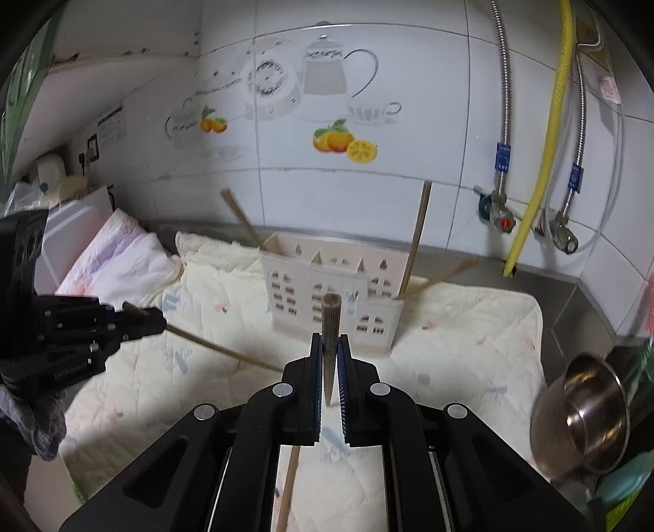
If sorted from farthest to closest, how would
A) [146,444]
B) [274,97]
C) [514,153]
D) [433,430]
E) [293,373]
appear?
[274,97] > [514,153] > [146,444] > [293,373] > [433,430]

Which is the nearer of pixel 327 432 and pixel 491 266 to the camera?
pixel 327 432

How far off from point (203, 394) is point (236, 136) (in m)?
0.420

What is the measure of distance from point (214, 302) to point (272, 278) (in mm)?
180

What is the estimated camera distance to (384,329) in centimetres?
32.3

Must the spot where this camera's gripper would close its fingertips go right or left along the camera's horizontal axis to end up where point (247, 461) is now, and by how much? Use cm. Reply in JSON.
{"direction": "left", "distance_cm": 2.1}

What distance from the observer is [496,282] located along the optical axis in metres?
0.367

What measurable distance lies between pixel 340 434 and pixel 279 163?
0.412m

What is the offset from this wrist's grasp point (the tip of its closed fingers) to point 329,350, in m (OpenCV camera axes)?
(0.000, -0.001, -0.009)

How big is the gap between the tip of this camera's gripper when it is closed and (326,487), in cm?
20.1

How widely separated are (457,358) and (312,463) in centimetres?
26.2

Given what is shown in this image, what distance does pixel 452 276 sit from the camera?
386 mm

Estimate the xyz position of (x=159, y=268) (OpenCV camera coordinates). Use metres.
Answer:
(-0.356, -0.021, 0.452)

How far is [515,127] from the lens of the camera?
0.242m

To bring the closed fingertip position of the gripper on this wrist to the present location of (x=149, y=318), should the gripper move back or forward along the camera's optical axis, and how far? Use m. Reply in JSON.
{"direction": "forward", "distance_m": 0.031}

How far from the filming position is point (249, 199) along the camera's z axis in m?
0.441

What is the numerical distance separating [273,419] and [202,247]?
0.478 metres

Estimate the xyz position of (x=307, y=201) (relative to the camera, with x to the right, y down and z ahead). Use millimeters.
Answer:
(-32, -132, 416)

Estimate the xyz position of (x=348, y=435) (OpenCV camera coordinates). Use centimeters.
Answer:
(0.7, 4.8, 6.7)

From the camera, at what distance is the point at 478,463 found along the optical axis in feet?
0.141

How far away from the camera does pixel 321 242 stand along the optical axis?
34.9 cm

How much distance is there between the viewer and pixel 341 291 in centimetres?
30.1

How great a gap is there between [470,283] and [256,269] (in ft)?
1.273

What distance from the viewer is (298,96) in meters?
0.313

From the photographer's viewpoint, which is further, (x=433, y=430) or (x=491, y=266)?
(x=491, y=266)

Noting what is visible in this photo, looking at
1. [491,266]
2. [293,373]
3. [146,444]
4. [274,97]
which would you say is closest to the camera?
[293,373]

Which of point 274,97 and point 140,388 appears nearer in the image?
point 140,388
